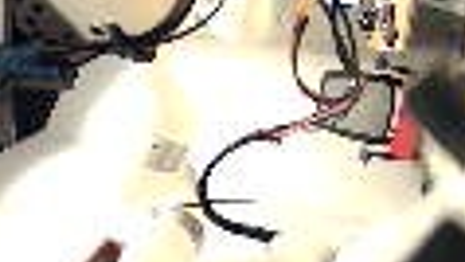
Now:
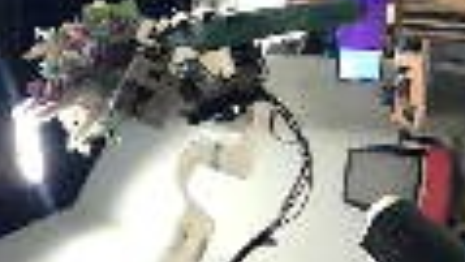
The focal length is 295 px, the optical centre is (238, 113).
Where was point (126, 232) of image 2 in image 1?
[98, 151]
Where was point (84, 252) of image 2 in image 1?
[55, 177]
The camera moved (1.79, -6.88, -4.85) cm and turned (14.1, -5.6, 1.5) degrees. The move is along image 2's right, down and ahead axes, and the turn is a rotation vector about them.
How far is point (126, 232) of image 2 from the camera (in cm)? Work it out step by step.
Match in image 1: (98, 151)
Lens distortion: too large to triangulate
Depth by eye ~ 244.8 cm
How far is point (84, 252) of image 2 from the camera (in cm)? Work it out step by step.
Match in image 1: (55, 177)
Lens distortion: too large to triangulate
Depth by eye ~ 214.5 cm
